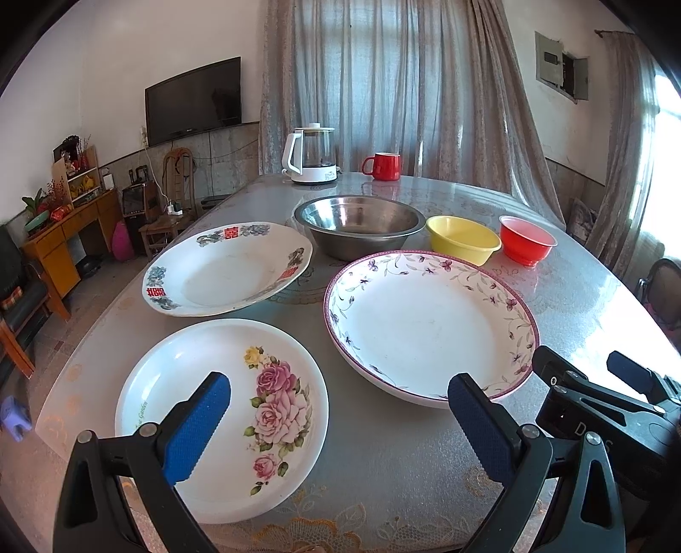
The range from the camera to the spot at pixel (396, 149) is 1.67 m.
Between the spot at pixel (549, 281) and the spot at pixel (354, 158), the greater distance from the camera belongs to the spot at pixel (354, 158).
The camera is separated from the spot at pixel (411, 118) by 1.51 m.
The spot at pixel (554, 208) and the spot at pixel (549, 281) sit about 1.94 m from each other.
